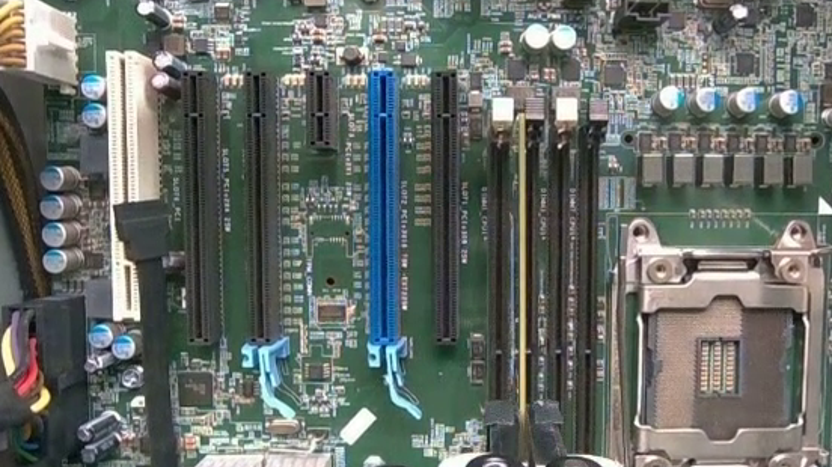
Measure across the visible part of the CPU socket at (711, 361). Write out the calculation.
Real span: about 7.2 cm
Endpoints: (625, 362), (822, 360)
Span in pixels = sqrt((822 - 625)^2 + (362 - 360)^2) = 197 px
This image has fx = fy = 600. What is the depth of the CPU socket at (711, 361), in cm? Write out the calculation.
Distance = focal length * real span / span in pixels = 600 * 7.2 / 197 = 21.9 cm
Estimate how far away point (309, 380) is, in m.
0.21
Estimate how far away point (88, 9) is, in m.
0.20
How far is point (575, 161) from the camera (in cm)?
20.5
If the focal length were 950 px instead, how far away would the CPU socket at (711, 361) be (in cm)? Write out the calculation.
Distance = focal length * real span / span in pixels = 950 * 7.2 / 197 = 34.7 cm
